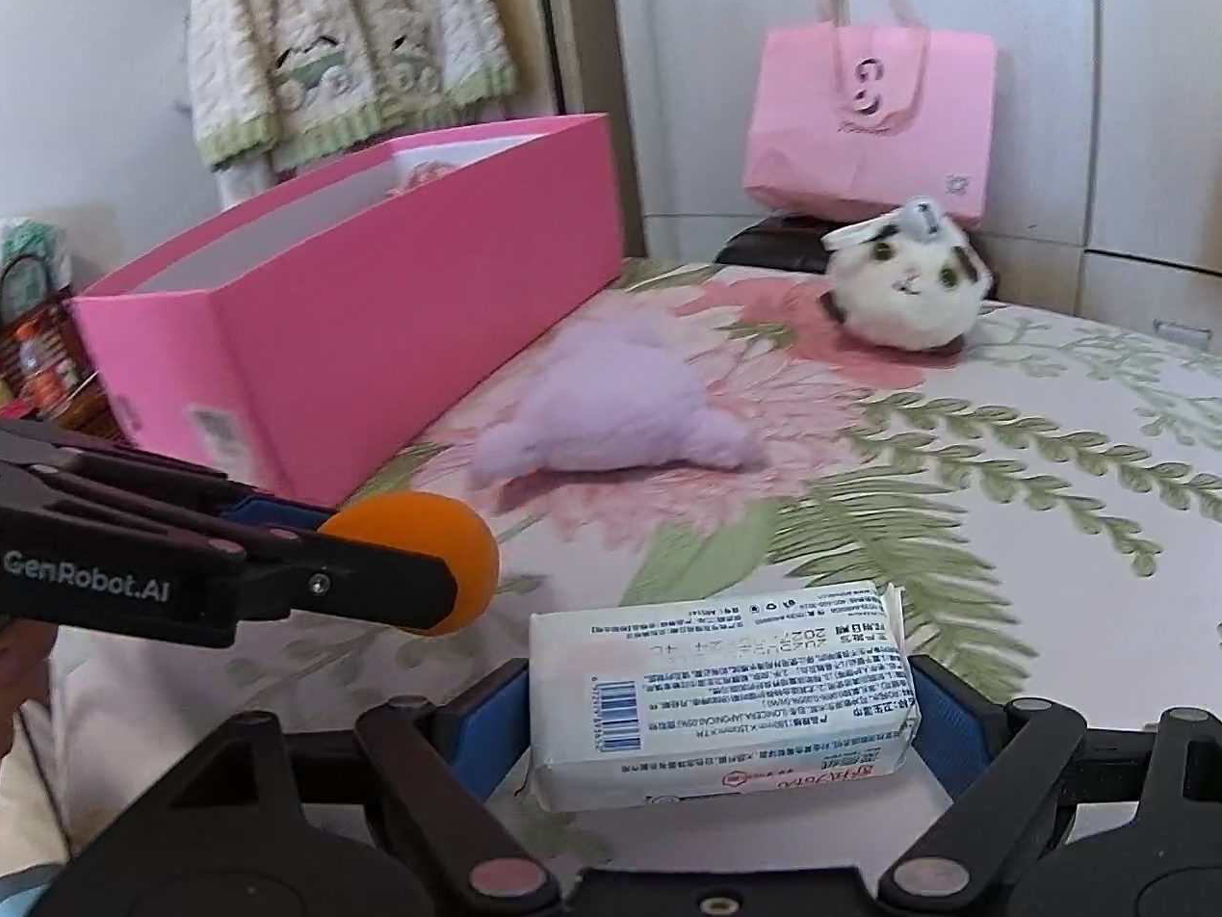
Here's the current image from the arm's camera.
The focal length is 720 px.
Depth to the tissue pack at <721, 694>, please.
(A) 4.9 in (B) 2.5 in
(A)

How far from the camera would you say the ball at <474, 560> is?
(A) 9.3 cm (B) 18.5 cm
(B)

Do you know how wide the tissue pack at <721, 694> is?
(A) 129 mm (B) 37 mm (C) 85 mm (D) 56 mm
(B)

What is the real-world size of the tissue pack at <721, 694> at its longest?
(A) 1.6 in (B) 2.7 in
(B)

